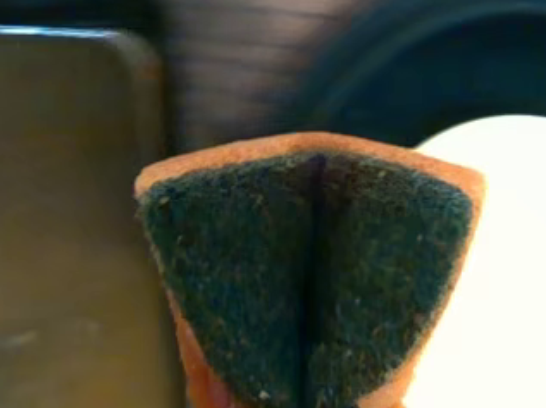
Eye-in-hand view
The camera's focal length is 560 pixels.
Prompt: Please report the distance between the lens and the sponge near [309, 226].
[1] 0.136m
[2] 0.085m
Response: 2

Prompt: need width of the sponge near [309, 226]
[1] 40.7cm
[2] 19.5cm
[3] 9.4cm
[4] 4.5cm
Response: 4

